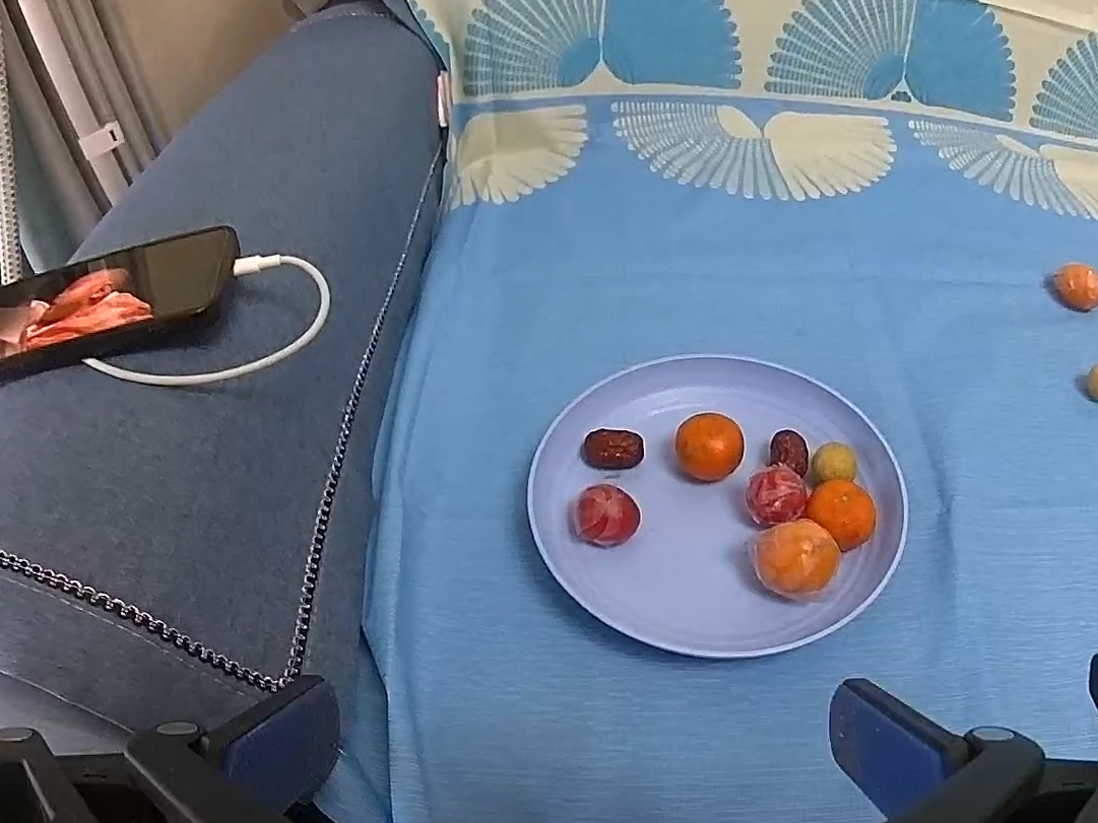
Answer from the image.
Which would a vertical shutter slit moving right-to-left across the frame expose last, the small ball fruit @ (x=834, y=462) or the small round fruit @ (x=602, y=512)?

the small round fruit

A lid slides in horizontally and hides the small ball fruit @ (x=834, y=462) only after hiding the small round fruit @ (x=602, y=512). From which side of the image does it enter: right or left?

left

